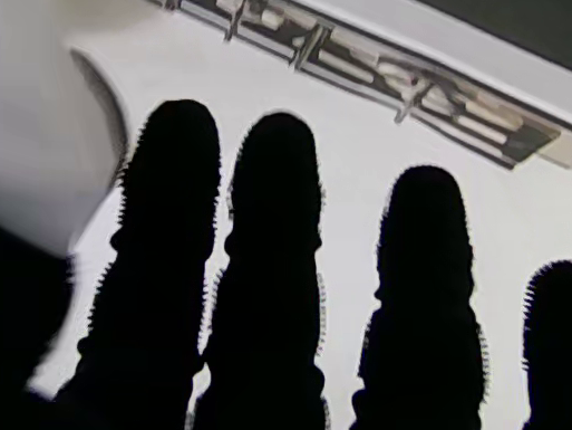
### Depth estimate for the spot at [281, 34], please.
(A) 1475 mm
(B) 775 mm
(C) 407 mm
(C)

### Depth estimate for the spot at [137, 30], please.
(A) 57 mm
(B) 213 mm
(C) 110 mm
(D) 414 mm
(D)

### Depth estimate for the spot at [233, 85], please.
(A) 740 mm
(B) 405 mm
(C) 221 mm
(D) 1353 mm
(B)

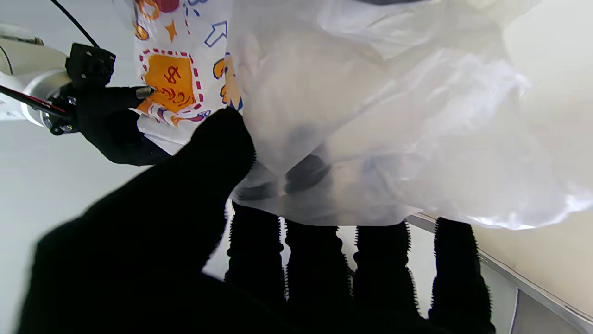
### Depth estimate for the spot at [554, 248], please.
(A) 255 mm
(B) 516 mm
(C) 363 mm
(C)

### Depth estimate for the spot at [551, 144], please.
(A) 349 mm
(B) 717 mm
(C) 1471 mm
(A)

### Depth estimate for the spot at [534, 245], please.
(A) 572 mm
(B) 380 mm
(B)

